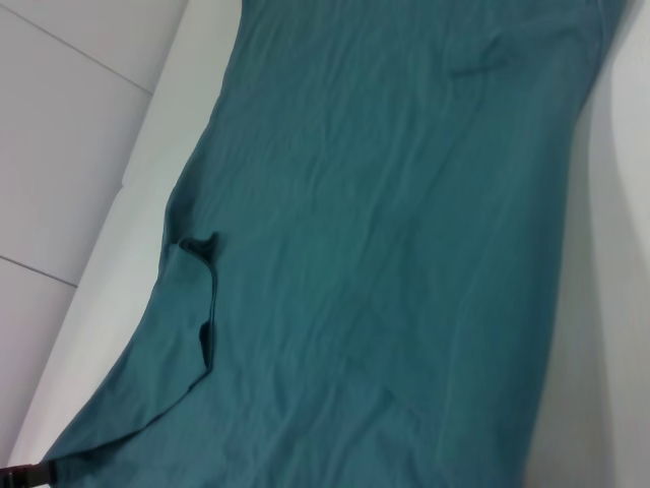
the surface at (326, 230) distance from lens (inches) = 15.8
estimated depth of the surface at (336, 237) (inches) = 15.2
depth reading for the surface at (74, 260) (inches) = 40.4
